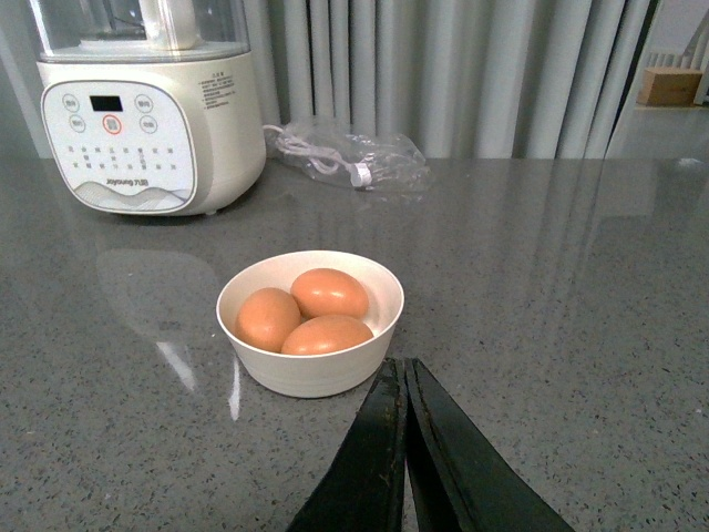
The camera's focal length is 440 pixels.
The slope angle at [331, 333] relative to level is 10 degrees.
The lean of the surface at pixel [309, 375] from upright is 17 degrees.
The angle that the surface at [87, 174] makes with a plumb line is 2 degrees.
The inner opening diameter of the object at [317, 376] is 0.11 m.
